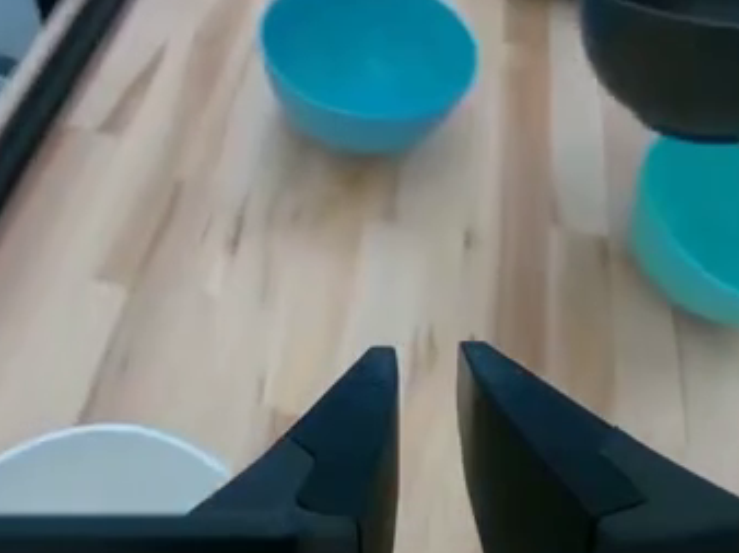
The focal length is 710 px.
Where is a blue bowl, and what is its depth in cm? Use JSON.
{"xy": [368, 49], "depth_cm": 54.4}
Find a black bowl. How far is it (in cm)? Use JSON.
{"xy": [733, 36], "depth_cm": 29.2}
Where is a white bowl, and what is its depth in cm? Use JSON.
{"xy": [92, 471], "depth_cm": 31.8}
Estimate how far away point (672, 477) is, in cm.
6.4
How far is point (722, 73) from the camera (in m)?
0.304
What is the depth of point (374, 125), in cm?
44.4
